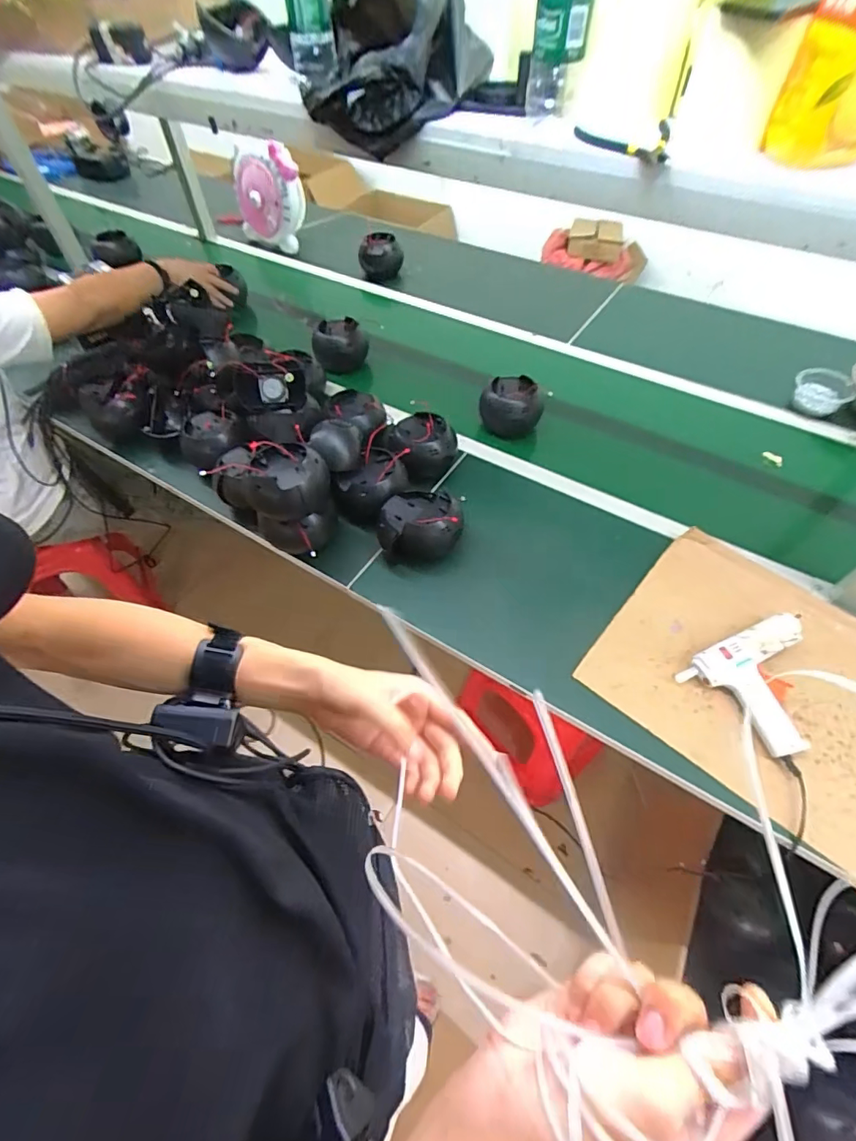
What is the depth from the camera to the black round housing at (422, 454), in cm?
96.3
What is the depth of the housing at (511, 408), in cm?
106.3
